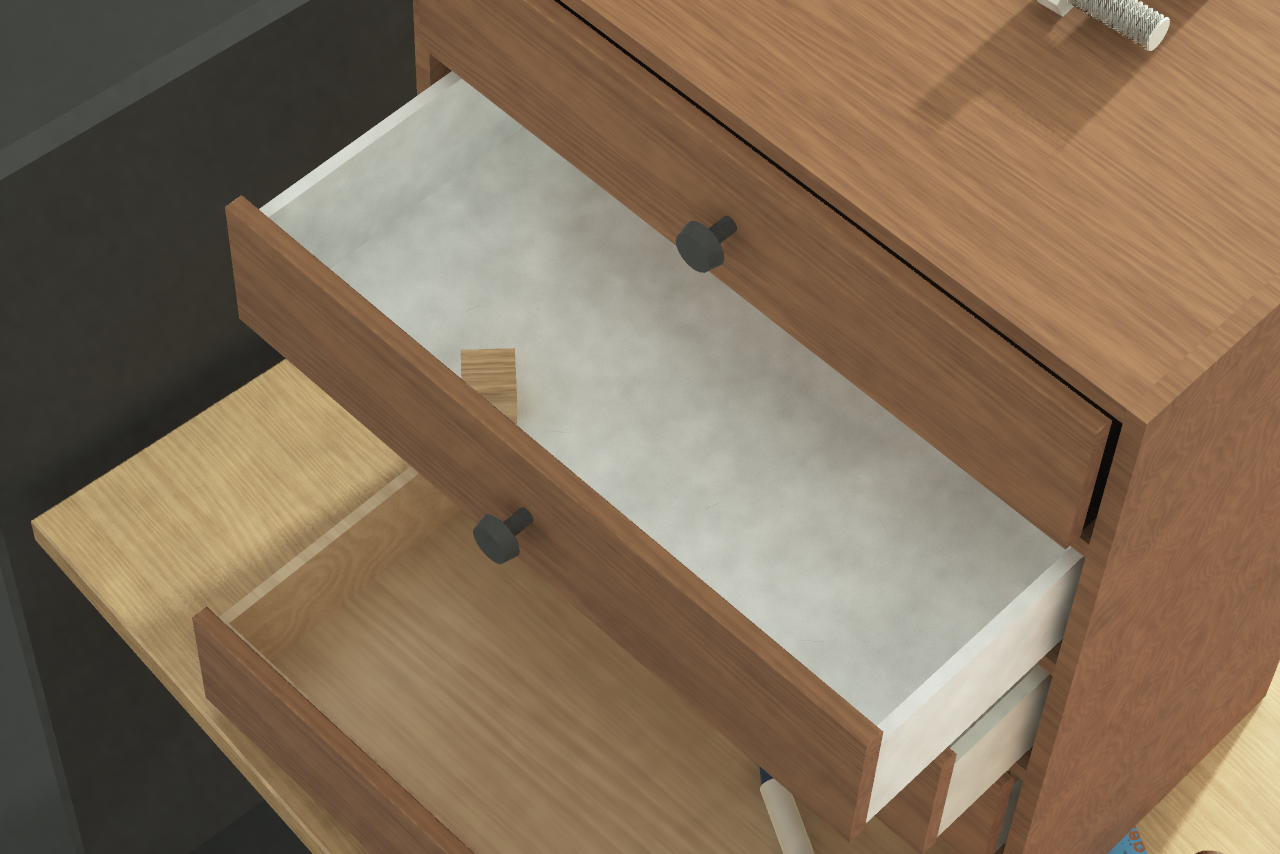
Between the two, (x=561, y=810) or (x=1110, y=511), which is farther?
(x=561, y=810)

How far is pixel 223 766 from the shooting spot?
8.468ft

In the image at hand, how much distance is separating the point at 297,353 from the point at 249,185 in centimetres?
38.3

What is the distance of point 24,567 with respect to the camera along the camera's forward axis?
2.165 meters

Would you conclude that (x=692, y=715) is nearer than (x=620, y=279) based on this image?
No

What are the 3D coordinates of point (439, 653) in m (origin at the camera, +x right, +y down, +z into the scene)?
(-0.133, 0.150, 2.004)

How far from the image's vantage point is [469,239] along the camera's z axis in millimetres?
1759

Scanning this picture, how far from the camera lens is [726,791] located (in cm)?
195.1

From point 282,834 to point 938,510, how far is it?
45.29 inches

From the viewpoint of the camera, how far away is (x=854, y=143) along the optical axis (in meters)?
1.507

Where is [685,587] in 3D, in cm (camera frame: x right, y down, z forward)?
(2.3, 8.0, 150.8)

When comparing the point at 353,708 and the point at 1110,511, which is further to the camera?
the point at 353,708

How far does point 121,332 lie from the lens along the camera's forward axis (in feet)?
6.745

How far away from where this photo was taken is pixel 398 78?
2083 mm

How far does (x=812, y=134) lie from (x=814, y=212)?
4.1cm

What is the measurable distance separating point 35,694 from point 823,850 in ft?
2.322

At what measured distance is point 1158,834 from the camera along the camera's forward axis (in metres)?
1.962
